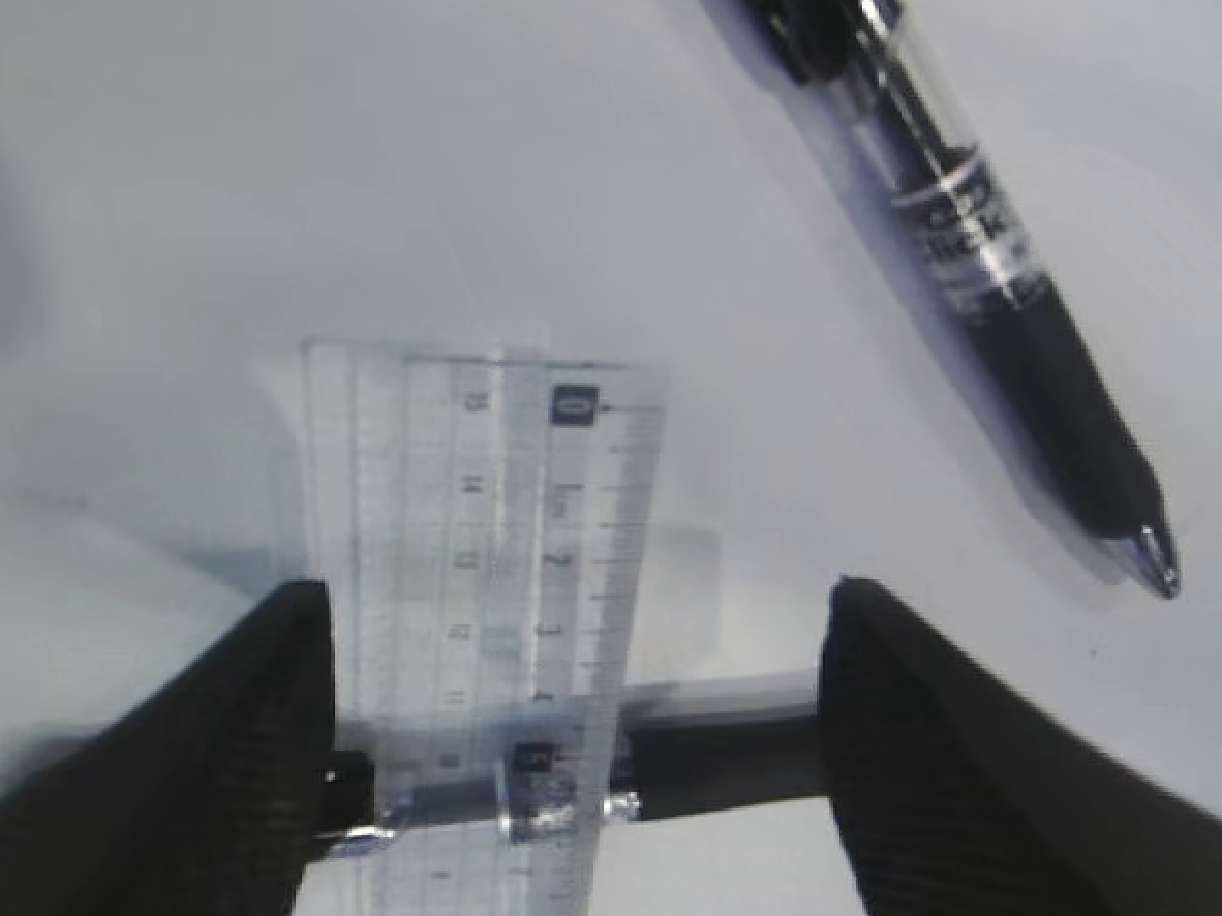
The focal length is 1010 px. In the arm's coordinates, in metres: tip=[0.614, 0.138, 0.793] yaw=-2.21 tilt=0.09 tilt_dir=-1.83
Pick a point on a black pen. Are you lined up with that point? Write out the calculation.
Black pen: at (726, 768)
Spot straight below the gripper: (568, 574)
Error right in the image ~ 0.022 m
Error up in the image ~ -0.027 m
Image right, in the arm's axes = (cos(yaw), sin(yaw)) = (cos(-2.21), sin(-2.21)) = (-0.597, -0.803)
Image up, in the arm's axes = (-sin(yaw), cos(yaw)) = (0.803, -0.597)
Move = error right * image right + error up * image up = 0.022 * (-0.597, -0.803) + (-0.027) * (0.803, -0.597) = (-0.035, -0.002) m
Target = tip + move = (0.614, 0.138) + (-0.035, -0.002) = (0.579, 0.136) m
Length of the move = sqrt((-0.035)**2 + (-0.002)**2) = 0.035 m
Lined up (within 0.02 m)? 0.035 >= 0.02, so no
